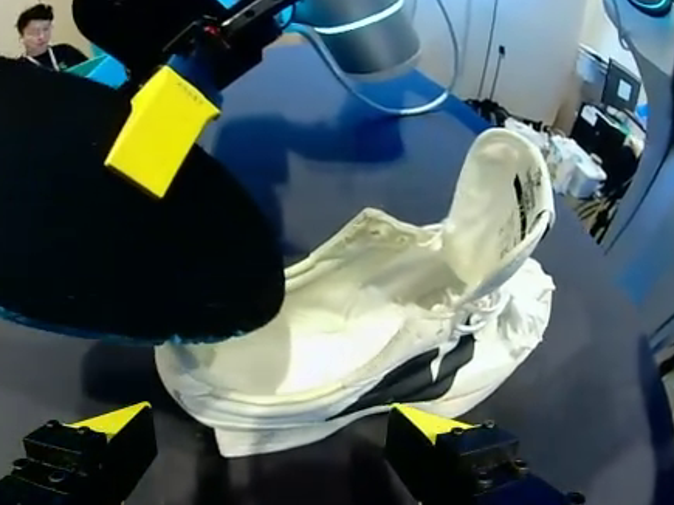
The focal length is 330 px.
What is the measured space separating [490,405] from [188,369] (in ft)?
0.72

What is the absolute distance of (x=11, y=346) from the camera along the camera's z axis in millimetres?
197

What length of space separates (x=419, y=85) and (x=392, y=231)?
58.3 cm

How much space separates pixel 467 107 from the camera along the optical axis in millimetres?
568

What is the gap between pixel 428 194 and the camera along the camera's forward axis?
14.53 inches

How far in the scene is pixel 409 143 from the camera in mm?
444

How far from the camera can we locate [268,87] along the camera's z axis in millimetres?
567

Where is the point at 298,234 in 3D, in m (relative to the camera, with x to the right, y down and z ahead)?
(-0.037, -0.017, 0.313)

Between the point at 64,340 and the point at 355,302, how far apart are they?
26.2 centimetres

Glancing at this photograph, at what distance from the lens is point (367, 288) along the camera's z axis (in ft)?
0.65

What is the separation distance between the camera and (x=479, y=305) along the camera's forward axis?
0.531ft

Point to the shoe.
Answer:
[400, 315]

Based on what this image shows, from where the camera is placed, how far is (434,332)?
5.52 inches

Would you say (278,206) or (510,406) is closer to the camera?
(510,406)

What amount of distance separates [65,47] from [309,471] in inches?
82.90

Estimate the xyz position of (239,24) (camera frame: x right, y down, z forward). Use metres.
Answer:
(-0.038, -0.108, 0.121)

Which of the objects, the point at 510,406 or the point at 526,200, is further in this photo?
the point at 510,406

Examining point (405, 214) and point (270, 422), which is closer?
point (270, 422)
